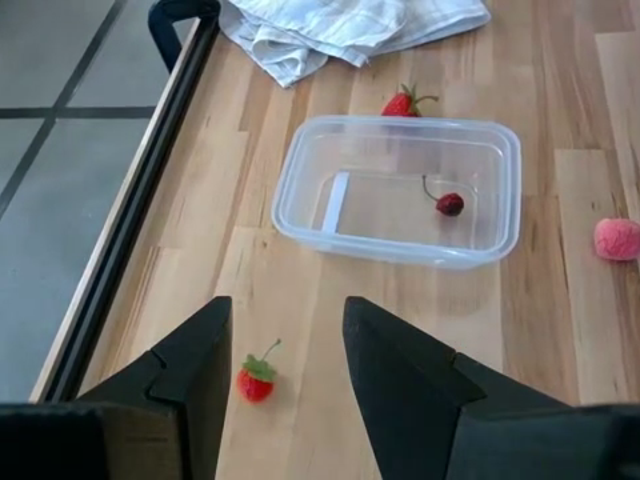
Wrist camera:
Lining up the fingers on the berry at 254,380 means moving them 1 centimetre left and 15 centimetres down.
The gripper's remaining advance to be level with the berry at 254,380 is 17 centimetres.
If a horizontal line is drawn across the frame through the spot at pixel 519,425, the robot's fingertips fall above it.
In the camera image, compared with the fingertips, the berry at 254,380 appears lower.
